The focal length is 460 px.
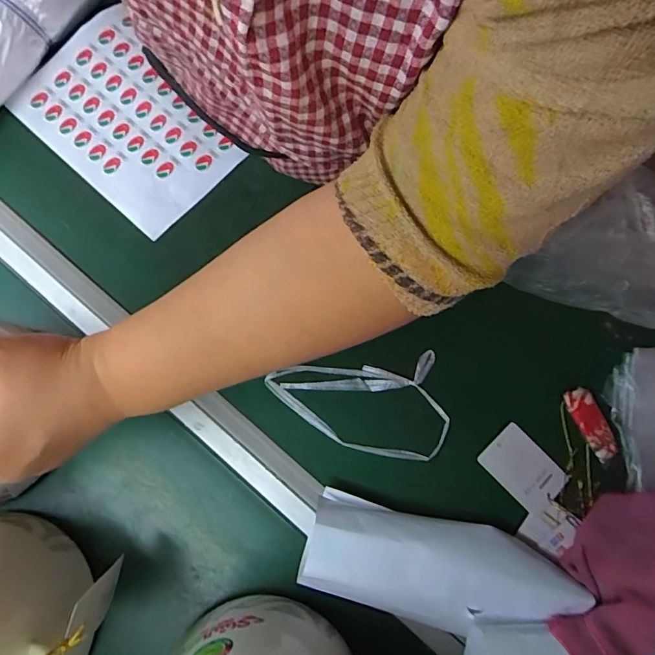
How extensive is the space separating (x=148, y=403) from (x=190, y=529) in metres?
0.20

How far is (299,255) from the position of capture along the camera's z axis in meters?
0.24

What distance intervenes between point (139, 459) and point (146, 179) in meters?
0.28

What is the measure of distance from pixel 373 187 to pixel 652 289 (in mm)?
276

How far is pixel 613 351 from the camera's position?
443 mm

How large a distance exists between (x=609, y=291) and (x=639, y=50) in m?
0.30

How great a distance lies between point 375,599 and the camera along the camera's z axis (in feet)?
1.16

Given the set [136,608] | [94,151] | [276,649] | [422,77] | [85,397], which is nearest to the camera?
[422,77]

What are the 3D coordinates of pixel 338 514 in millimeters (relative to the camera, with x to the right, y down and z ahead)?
(8, 148, 360)

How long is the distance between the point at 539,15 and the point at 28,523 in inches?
17.99

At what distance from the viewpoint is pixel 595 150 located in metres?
0.18

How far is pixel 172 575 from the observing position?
393 millimetres

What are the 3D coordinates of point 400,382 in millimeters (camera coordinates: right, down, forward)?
(68, 51, 427)

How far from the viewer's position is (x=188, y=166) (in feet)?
1.54

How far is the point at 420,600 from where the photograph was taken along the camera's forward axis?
353 mm

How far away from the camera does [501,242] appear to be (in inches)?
8.49

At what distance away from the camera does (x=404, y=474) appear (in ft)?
1.43

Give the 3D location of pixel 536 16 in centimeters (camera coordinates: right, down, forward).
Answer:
(7.1, -10.5, 15.4)

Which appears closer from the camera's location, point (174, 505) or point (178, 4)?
point (178, 4)

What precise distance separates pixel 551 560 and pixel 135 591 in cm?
35.7

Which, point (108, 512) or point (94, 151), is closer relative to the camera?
point (108, 512)

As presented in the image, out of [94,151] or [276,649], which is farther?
[94,151]

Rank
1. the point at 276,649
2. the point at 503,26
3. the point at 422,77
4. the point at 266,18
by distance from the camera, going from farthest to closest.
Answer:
the point at 276,649
the point at 422,77
the point at 266,18
the point at 503,26
